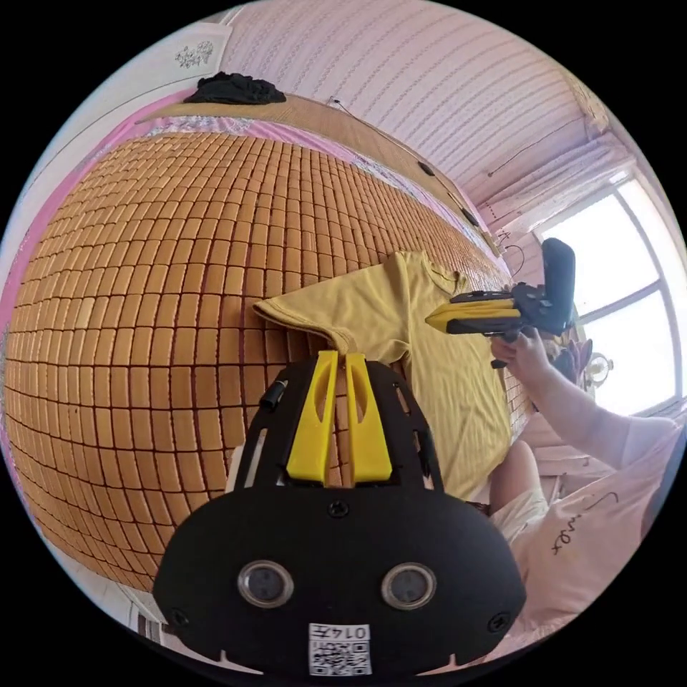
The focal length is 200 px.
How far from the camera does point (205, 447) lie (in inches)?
5.41

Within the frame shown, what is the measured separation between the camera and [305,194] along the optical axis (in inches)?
11.03

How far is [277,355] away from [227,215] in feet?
0.67

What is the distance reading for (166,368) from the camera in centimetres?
13.7

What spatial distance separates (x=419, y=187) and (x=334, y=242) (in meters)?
0.69

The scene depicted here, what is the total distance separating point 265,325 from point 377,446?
169 millimetres

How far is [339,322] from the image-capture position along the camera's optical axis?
241 mm

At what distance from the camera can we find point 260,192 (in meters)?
0.24

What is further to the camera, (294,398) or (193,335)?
(193,335)

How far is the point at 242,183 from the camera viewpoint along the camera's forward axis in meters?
0.23

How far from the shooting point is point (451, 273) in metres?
0.46

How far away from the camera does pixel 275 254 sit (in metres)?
0.22

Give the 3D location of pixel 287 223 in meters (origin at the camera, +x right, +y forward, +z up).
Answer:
(-0.083, 0.244, 0.178)

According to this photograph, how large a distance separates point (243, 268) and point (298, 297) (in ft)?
0.24

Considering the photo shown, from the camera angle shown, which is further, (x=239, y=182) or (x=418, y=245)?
(x=418, y=245)

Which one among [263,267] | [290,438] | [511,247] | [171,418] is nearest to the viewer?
[290,438]

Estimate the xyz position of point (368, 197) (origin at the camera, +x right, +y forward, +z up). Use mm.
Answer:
(51, 382, 350)

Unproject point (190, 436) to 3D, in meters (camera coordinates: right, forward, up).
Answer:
(-0.134, 0.133, -0.074)

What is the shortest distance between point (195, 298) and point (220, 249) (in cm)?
6.9

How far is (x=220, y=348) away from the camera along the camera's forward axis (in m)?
0.17

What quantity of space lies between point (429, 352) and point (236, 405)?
0.942ft

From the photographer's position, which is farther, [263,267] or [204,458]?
[263,267]

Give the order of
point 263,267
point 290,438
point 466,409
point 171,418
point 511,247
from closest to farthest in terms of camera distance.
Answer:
point 290,438
point 171,418
point 263,267
point 466,409
point 511,247
